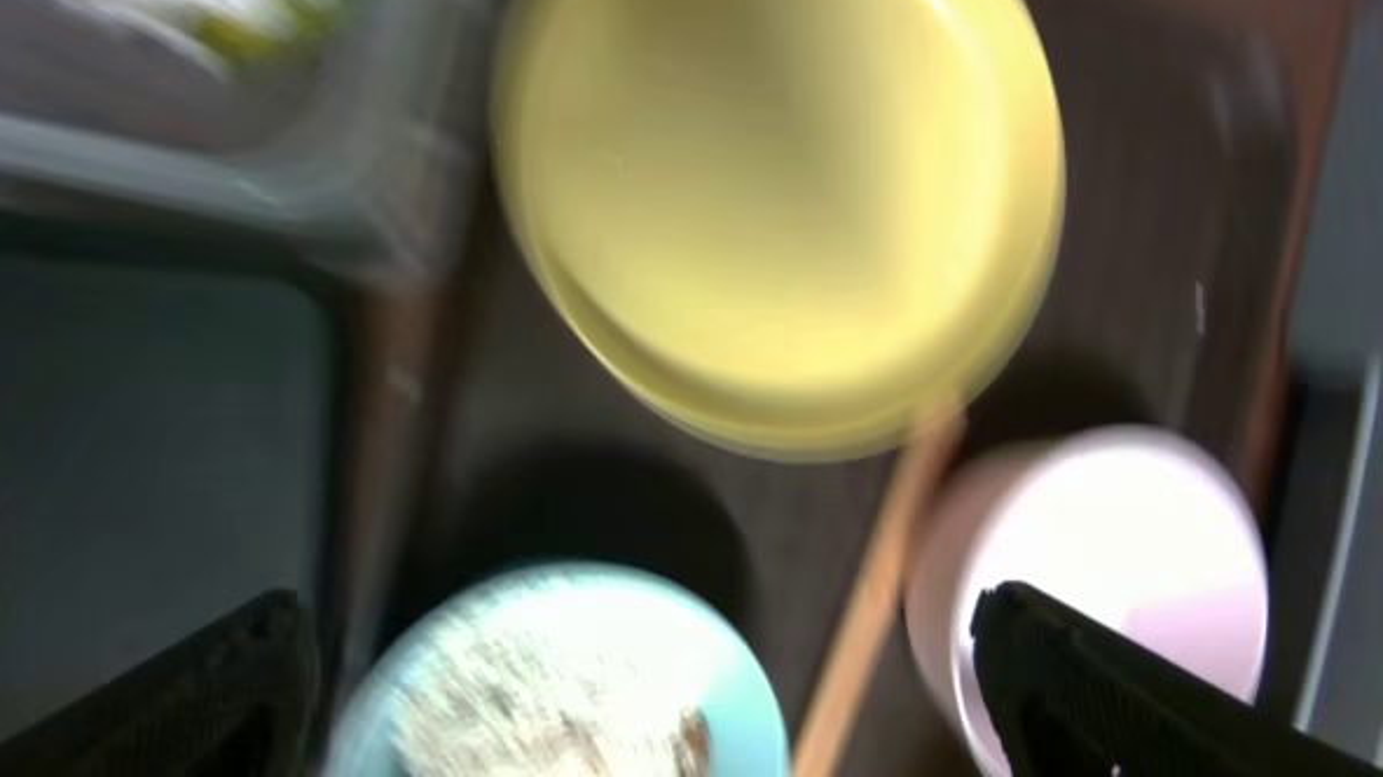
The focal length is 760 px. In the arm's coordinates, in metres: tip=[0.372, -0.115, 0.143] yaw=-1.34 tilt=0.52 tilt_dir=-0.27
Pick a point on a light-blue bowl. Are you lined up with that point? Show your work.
Light-blue bowl: at (740, 707)
Going straight down, the gripper lands at: (512, 461)
Error right in the image ≈ 0.075 m
Error up in the image ≈ -0.083 m
Image right, in the arm's axes = (cos(yaw), sin(yaw)) = (cos(-1.34), sin(-1.34)) = (0.229, -0.973)
Image up, in the arm's axes = (-sin(yaw), cos(yaw)) = (0.973, 0.229)
Move = error right × image right + error up × image up = 0.075 × (0.229, -0.973) + (-0.083) × (0.973, 0.229) = (-0.064, -0.092) m
New position = tip + move = (0.372, -0.115) + (-0.064, -0.092) = (0.308, -0.207) m
Distance to move = √((-0.064)² + (-0.092)²) = 0.112 m
Lined up (within 0.02 m)? 0.112 ≥ 0.02, so no
